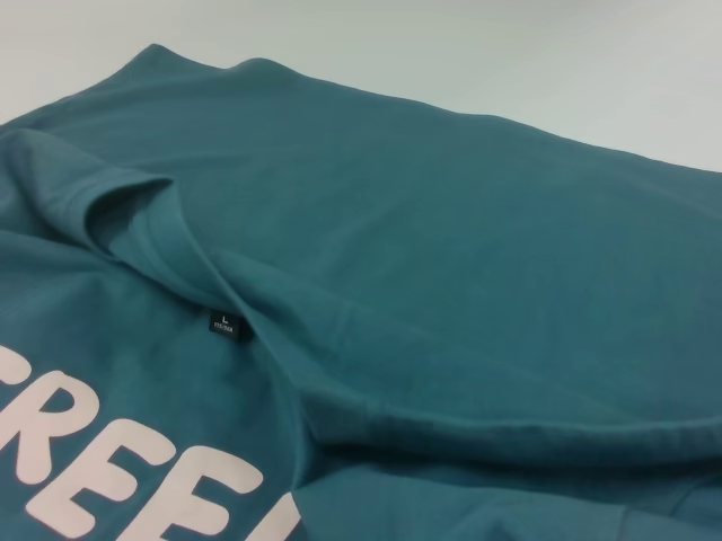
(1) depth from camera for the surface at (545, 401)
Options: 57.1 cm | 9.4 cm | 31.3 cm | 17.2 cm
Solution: 31.3 cm
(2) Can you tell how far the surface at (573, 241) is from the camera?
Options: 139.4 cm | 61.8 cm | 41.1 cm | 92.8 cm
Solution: 41.1 cm
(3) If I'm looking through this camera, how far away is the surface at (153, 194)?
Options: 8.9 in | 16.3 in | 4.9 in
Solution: 16.3 in
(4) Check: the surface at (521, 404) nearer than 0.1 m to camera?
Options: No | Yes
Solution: No
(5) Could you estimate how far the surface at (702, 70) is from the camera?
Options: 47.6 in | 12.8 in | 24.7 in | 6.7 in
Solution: 24.7 in
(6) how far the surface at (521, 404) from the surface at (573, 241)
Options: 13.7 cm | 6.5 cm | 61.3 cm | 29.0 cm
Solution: 13.7 cm
